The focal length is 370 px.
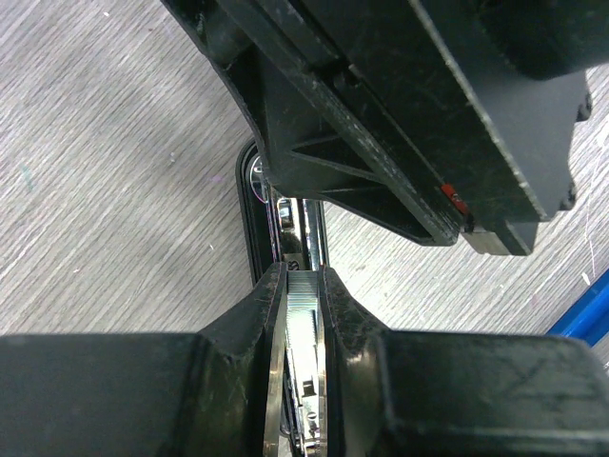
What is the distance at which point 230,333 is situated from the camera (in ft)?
0.261

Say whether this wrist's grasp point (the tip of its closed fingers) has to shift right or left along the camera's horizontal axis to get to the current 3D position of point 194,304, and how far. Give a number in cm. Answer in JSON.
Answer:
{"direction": "left", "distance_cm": 5.4}

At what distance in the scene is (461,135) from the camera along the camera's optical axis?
4.6 cm

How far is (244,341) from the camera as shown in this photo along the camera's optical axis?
0.243 ft

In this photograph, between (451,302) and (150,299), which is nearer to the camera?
(150,299)

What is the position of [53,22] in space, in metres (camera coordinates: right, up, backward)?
(-0.116, 0.096, -0.171)

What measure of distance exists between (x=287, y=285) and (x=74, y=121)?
0.130 m

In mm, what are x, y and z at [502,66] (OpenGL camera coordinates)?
(23, 19, -44)

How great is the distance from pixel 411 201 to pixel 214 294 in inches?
5.52

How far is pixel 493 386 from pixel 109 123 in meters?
0.193

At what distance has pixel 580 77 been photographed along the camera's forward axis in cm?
6.3

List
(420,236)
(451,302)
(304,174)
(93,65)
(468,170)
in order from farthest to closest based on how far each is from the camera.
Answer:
1. (451,302)
2. (93,65)
3. (304,174)
4. (420,236)
5. (468,170)

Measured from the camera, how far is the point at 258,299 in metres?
0.104

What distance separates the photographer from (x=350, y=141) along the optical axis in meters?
0.065

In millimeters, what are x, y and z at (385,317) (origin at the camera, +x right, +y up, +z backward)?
(44, -48, -204)

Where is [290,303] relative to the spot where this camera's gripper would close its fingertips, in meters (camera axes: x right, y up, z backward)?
(-0.003, -0.012, 0.000)

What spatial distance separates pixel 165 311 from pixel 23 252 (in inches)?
2.84

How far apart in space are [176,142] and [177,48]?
0.148 feet

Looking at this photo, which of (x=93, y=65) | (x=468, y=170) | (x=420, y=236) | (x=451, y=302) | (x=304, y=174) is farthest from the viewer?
(x=451, y=302)

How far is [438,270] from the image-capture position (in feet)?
0.674

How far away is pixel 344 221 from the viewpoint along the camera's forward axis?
0.196 meters

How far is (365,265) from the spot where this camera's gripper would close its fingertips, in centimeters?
6.1

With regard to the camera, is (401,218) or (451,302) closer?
(401,218)

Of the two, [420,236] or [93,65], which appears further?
[93,65]

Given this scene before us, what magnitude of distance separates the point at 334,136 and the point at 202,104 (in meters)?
0.112

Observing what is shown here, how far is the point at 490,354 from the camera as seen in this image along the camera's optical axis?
0.034 metres

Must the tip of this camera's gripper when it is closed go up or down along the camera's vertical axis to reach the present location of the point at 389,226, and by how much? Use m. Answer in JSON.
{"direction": "up", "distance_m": 0.018}
